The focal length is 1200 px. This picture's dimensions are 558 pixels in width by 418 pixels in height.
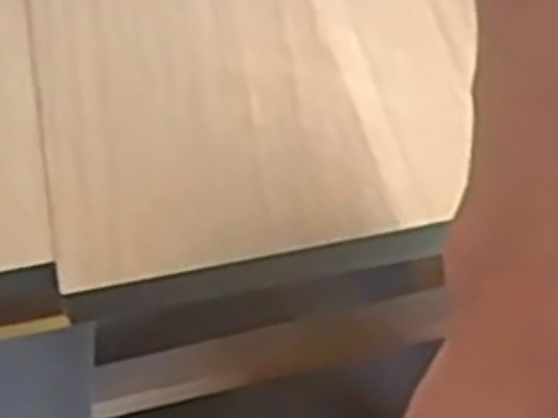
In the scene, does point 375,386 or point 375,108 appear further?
point 375,386

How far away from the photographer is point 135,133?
1.496 feet

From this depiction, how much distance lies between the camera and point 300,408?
97.9 centimetres

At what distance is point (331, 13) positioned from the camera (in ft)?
1.63

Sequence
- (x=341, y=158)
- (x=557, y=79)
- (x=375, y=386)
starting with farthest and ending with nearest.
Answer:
(x=375, y=386) → (x=341, y=158) → (x=557, y=79)

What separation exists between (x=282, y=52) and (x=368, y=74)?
39 millimetres

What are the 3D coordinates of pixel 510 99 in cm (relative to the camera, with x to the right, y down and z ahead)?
(4.5, -2.1, 23.3)

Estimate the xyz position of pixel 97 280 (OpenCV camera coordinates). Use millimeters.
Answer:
(-60, 24, 400)

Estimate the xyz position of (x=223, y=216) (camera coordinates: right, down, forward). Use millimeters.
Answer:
(-19, 3, 417)

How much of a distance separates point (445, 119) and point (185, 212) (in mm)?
102

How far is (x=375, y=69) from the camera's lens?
46.8 centimetres

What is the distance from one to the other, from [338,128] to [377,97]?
2.2cm

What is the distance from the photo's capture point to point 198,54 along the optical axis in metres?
0.48

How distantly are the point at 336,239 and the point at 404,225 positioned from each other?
0.02 meters

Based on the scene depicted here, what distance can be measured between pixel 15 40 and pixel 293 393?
1.718ft

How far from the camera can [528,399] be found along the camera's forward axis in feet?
0.71

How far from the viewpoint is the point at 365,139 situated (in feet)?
1.46

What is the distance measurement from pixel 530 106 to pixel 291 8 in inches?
11.14

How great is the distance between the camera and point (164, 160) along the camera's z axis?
442 mm

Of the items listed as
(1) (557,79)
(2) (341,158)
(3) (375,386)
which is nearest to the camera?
(1) (557,79)

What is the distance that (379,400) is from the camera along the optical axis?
102.2 centimetres
